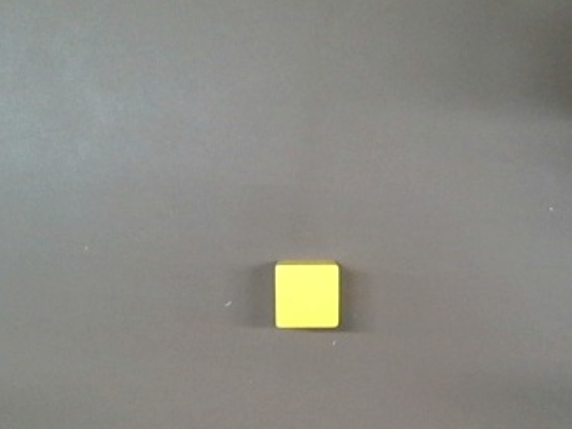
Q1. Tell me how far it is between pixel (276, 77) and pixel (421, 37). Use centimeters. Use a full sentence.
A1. Pixel (276, 77) and pixel (421, 37) are 12.3 cm apart.

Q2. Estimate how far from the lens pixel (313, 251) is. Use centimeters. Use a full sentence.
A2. In this image, the depth of pixel (313, 251) is roughly 57.5 cm.

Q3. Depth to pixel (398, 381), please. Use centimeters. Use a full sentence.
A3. From where the picture was taken, pixel (398, 381) is about 57.0 cm away.

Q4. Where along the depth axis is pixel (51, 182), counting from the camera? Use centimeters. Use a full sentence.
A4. From the viewpoint of this photo, pixel (51, 182) is 58.8 cm away.

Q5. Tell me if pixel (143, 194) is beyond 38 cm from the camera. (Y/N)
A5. Y.

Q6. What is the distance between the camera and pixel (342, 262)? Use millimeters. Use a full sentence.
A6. Measured from the camera, pixel (342, 262) is 574 mm away.

